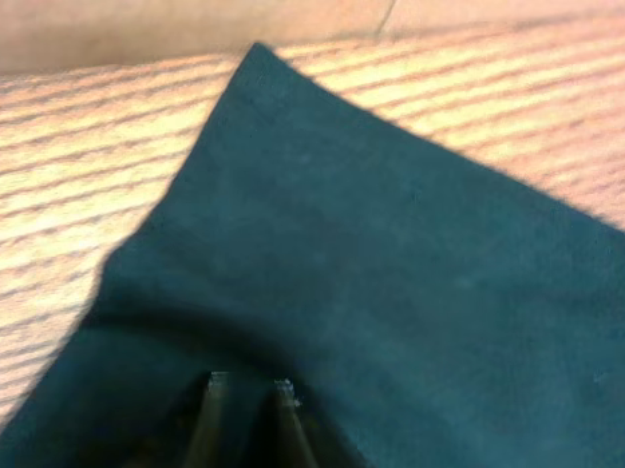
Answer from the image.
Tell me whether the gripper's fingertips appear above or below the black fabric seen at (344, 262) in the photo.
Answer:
Below
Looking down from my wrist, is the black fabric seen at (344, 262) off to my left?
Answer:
Nope
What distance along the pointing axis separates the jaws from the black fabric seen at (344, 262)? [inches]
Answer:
Roughly 1.1 inches
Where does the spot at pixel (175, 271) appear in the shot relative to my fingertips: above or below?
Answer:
Above
